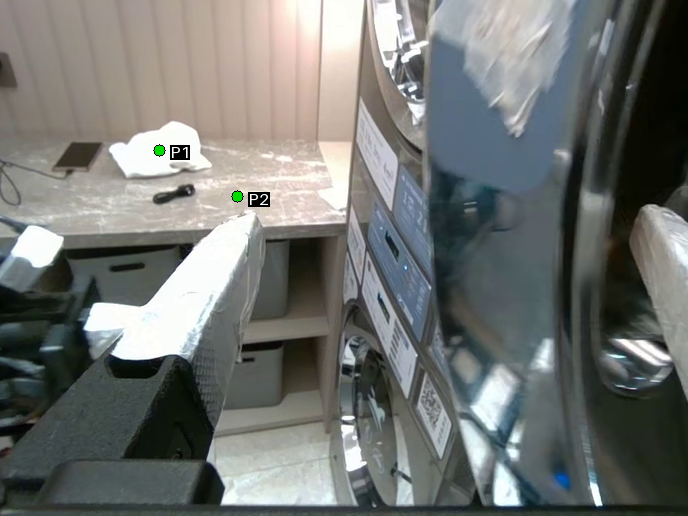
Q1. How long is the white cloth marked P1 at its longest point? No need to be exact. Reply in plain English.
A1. The estimated length of the white cloth marked P1 is 0.2m.

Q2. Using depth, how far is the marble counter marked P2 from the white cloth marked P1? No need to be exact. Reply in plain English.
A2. A string stretched from the marble counter marked P2 to the white cloth marked P1 would measure 0.2m.

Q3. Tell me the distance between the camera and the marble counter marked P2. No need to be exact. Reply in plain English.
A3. The marble counter marked P2 lies at roughly 1.3m from the camera.

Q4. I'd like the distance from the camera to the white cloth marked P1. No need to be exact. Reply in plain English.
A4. In this image, the depth of the white cloth marked P1 is roughly 1.3m.

